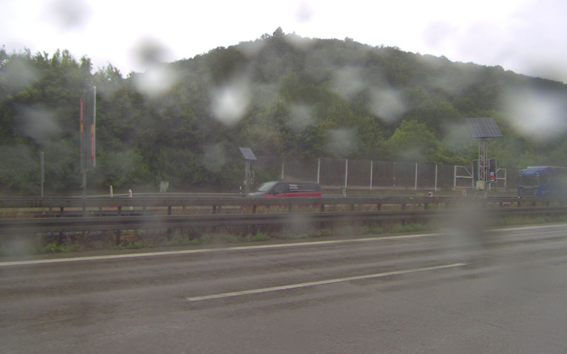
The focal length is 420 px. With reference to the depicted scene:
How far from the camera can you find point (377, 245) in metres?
11.0

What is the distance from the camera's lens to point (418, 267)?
8.09m

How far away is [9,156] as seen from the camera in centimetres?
2923

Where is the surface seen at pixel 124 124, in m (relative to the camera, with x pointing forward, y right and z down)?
(35.94, -14.09, -4.45)

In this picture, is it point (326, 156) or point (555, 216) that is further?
point (326, 156)

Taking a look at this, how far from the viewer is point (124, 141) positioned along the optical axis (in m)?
38.3

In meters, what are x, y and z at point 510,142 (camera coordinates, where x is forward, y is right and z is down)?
(83.69, 42.57, -6.27)

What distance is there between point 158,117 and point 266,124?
13.9 meters

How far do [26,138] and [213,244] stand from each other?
92.1ft

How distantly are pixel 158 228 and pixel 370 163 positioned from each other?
141ft

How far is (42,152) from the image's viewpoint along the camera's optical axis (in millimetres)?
30246

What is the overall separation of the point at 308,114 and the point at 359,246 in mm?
36719

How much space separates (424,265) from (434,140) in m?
56.2

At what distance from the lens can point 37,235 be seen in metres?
9.25

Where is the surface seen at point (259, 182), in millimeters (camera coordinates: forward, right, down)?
(41980, -2534, 548)

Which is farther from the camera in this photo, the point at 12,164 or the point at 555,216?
the point at 12,164

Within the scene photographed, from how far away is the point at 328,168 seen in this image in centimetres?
4751

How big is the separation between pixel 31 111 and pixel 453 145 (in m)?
72.0

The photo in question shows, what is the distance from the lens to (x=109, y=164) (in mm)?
33707

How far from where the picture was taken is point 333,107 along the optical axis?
51.3 m

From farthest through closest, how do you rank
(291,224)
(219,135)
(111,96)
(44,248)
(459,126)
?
(459,126) → (219,135) → (111,96) → (291,224) → (44,248)

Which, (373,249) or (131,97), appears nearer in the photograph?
(373,249)

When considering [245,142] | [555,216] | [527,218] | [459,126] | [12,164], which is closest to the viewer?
[527,218]
